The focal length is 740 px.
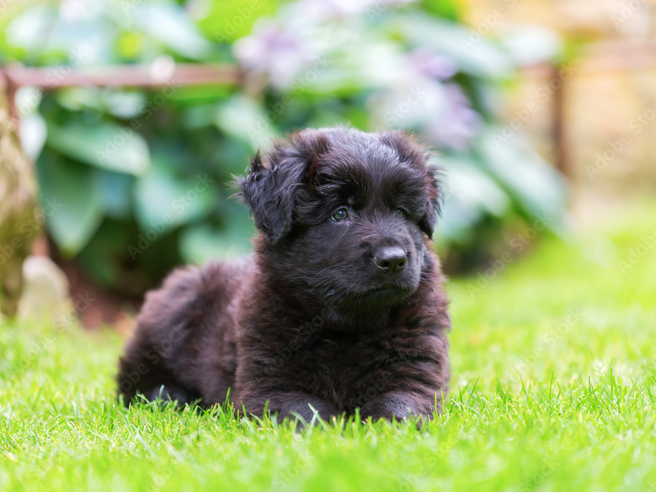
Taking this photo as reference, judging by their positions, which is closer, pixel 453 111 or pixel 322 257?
pixel 322 257

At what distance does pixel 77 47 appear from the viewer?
664 cm

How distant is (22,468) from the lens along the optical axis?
2394 millimetres

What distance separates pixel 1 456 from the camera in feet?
8.53

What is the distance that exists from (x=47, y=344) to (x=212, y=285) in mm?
1336

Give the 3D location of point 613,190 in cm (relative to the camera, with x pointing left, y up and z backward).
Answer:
(-449, 87, -1153)

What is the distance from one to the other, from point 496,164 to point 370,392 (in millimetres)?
5889

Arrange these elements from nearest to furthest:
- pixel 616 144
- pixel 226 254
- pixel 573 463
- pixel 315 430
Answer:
pixel 573 463
pixel 315 430
pixel 226 254
pixel 616 144

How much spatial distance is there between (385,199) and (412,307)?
462 mm

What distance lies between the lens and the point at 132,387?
366 centimetres

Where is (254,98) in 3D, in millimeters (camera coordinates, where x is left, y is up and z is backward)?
(683, 1367, -6816)

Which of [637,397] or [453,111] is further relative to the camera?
[453,111]

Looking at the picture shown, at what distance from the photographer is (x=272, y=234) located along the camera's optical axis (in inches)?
115

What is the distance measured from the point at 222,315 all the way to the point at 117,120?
359 cm

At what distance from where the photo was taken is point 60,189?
611 centimetres

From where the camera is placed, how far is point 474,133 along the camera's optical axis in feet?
26.7

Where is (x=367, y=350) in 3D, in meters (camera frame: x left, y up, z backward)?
(-0.16, -0.41, -2.89)

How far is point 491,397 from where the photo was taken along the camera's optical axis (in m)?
2.97

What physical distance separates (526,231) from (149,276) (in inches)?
185

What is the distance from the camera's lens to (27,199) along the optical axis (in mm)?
5098

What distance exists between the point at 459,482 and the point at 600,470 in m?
0.42

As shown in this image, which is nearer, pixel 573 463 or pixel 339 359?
pixel 573 463

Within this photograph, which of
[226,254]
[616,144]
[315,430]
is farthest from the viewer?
[616,144]
